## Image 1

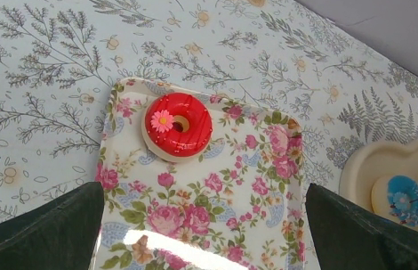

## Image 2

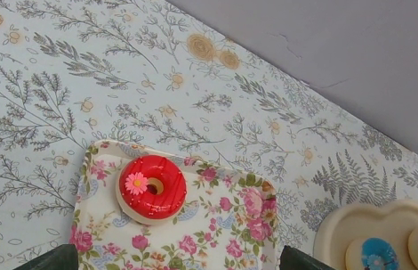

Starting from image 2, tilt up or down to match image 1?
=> down
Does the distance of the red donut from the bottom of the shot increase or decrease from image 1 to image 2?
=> decrease
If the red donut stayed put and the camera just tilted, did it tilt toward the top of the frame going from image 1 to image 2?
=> yes
